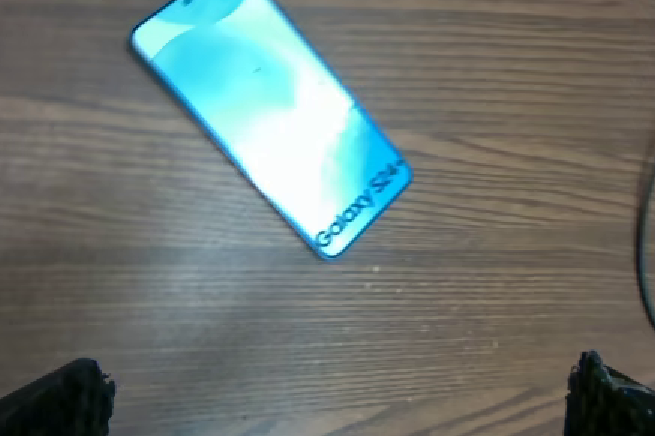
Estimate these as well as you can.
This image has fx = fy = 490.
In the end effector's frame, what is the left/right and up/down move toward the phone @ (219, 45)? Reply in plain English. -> The in-plane displacement between the gripper axis and the phone @ (219, 45) amounts to 6.4 cm to the left and 3.9 cm up.
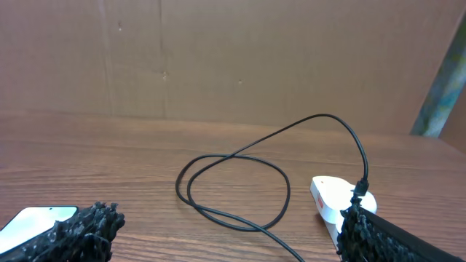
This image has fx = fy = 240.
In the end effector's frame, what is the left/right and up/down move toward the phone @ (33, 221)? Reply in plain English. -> The in-plane displacement between the gripper axis and the phone @ (33, 221) amounts to 25.6 cm to the left and 16.2 cm down.
